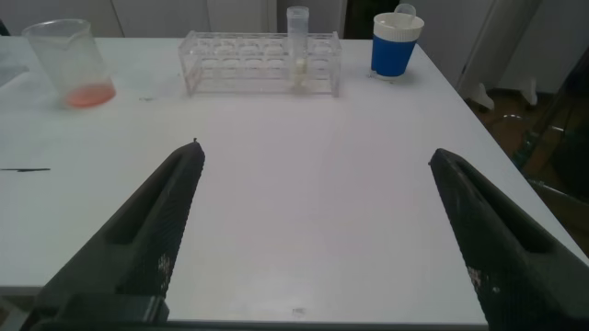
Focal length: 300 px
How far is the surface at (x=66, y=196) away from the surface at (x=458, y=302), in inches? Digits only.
16
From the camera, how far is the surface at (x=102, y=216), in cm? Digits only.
30
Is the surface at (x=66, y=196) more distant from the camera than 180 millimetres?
Yes
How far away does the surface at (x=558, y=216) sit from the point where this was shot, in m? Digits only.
1.18
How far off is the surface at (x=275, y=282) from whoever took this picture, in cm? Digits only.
25
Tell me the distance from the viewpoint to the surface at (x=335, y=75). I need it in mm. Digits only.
462
